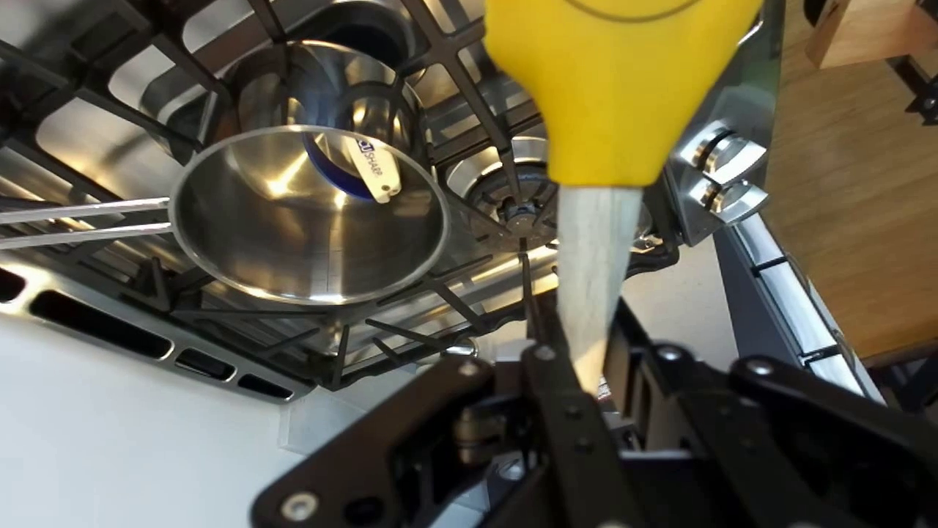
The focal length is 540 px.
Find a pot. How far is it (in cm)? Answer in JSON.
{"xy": [307, 249], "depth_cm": 43.1}
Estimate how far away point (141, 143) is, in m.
0.456
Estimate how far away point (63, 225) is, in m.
0.505
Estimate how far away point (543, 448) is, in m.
0.091
